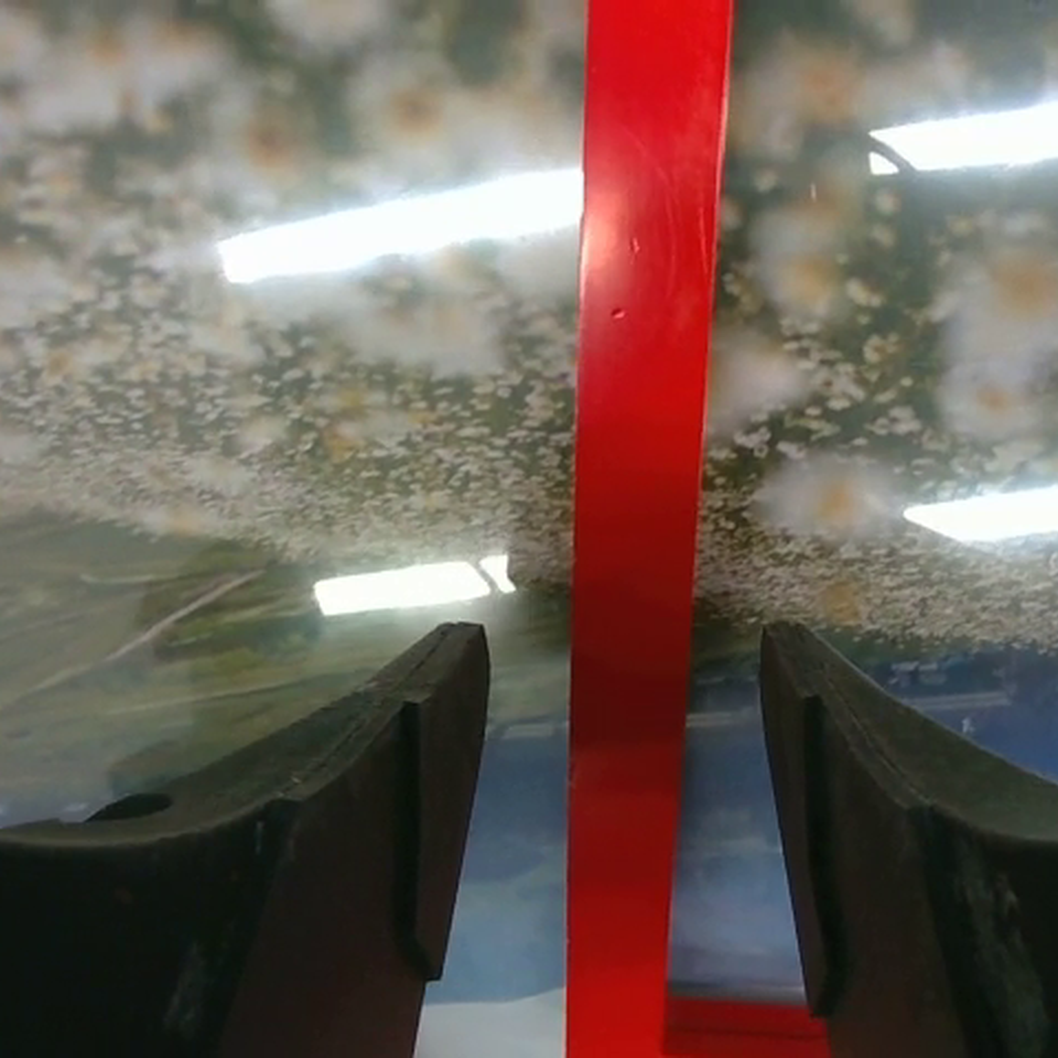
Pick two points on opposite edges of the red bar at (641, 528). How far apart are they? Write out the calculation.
True span ≈ 2.0 cm
Edge pixels: (577, 525), (695, 531)
Span in the image = √((695 - 577)² + (531 - 525)²) = 118 px
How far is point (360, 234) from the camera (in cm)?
15.3
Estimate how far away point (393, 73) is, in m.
0.145
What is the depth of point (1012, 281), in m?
0.147
